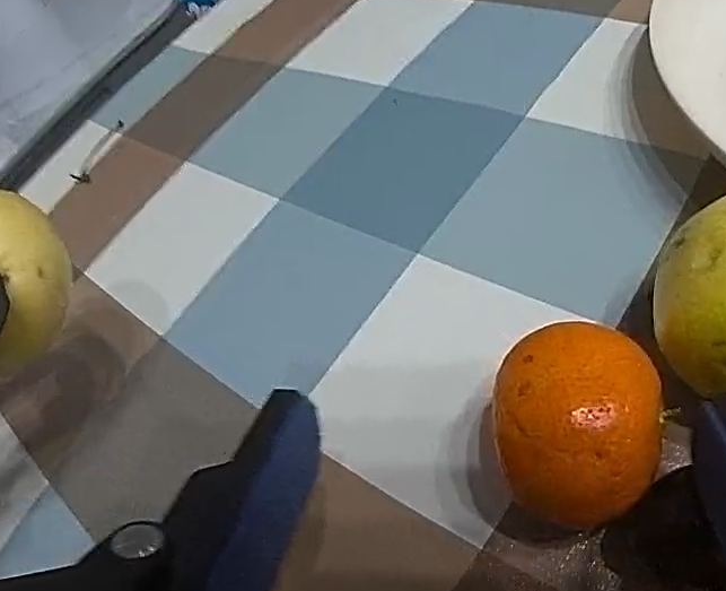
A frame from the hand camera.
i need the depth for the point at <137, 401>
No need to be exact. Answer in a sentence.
Measured from the camera, the point at <137, 401> is 9 in away.
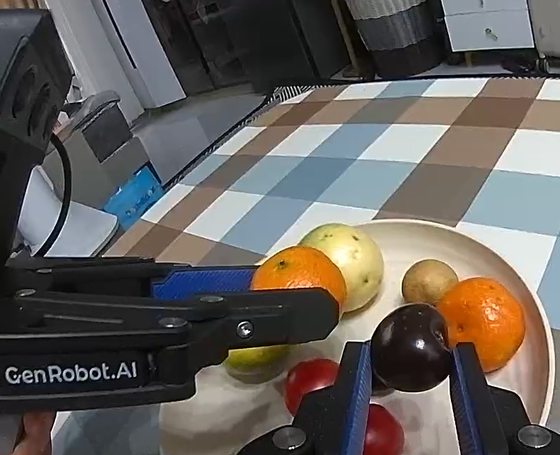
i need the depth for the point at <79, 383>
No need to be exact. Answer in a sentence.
Measured from the camera, the point at <79, 383> is 4 in away.
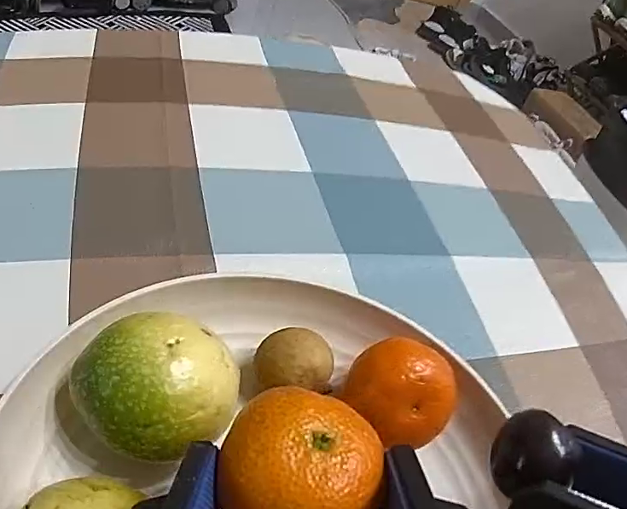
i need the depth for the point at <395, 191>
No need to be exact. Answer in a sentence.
Measured from the camera, the point at <395, 191> is 12 in away.
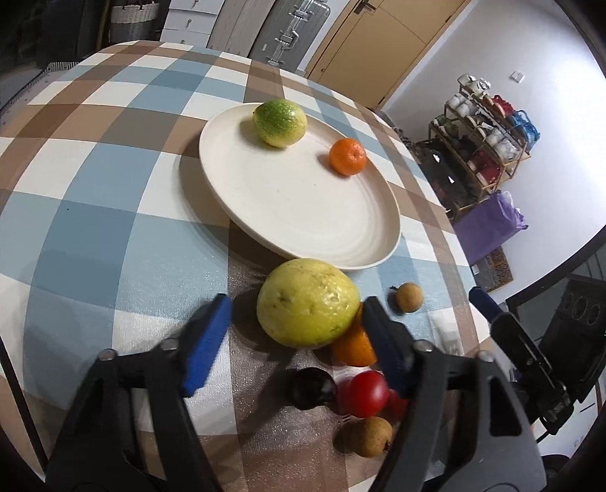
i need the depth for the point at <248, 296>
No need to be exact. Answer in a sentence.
Measured from the camera, the point at <248, 296> is 5 in away.
